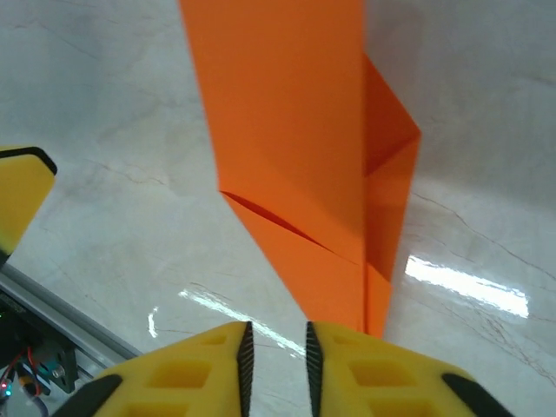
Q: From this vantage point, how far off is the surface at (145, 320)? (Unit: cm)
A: 26.1 cm or so.
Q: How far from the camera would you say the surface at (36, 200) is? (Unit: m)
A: Approximately 0.144 m.
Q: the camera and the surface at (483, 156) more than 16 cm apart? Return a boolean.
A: false
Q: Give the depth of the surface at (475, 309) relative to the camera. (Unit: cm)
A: Looks like 13.8 cm.
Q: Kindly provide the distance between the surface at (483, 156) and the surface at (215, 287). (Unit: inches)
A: Around 6.2 in, point to point.
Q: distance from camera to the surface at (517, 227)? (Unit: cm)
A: Roughly 12.2 cm from the viewpoint.
